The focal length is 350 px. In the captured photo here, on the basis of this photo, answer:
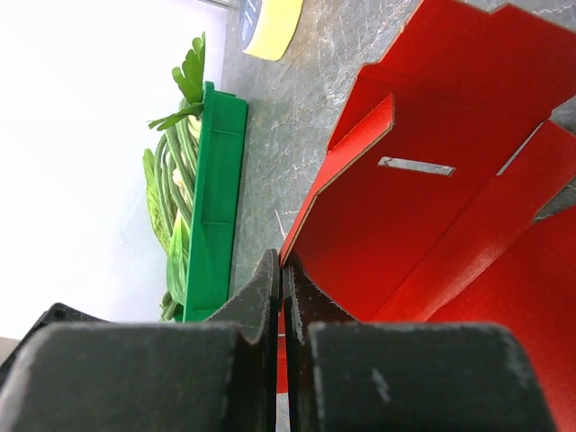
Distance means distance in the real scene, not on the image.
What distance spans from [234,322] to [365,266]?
0.328 feet

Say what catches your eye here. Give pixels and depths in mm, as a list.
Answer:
- green tray [216, 198]: 480 mm

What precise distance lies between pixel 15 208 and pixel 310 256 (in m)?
0.682

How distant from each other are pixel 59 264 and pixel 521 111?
75.4cm

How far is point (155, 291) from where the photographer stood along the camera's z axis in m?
0.736

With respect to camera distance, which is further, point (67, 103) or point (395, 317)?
point (67, 103)

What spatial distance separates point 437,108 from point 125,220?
0.688 meters

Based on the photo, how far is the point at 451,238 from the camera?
0.517 ft

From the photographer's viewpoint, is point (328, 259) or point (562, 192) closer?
point (562, 192)

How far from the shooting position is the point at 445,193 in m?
0.142

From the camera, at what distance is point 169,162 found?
19.63 inches

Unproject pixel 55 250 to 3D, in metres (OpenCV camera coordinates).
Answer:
(-0.434, 0.064, 0.654)

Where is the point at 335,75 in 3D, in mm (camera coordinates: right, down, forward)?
(38, -111, 274)

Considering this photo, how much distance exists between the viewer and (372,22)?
0.234 m

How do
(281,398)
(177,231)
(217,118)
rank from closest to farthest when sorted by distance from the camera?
(281,398), (217,118), (177,231)

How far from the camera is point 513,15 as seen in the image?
0.091 m

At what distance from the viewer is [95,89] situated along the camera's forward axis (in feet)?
2.103

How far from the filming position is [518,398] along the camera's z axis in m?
0.030
